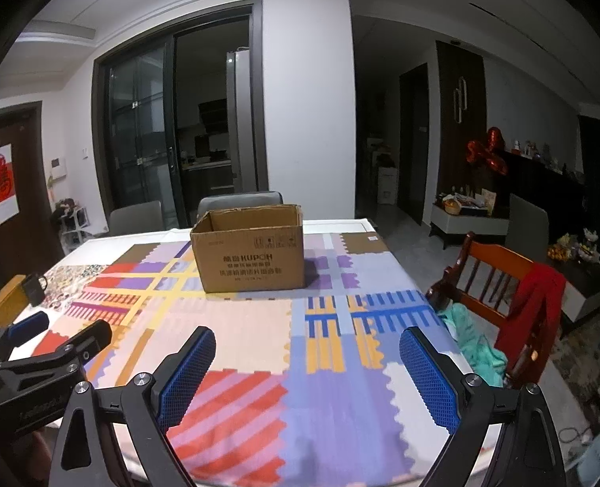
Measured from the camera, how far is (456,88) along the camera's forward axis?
179.0 cm

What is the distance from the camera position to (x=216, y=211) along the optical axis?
590 mm

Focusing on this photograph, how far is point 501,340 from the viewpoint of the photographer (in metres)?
0.462

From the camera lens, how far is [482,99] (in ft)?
5.894

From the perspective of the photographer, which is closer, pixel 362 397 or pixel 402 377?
pixel 362 397

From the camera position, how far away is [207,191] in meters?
3.560

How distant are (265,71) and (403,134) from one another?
8.089 ft

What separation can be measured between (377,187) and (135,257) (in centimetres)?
346.8

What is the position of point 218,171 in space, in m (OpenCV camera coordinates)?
(-1.232, -1.100, 3.457)

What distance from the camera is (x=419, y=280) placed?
1.763 m

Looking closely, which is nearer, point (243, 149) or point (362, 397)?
point (362, 397)

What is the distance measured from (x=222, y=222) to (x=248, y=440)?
49.7 centimetres

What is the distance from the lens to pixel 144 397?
2.23 inches

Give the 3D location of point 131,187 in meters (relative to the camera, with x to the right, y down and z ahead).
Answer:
(-1.473, -0.513, 1.731)

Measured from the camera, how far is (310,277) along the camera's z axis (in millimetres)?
574

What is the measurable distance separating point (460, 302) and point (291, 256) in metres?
0.537

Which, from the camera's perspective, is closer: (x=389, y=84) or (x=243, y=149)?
(x=243, y=149)
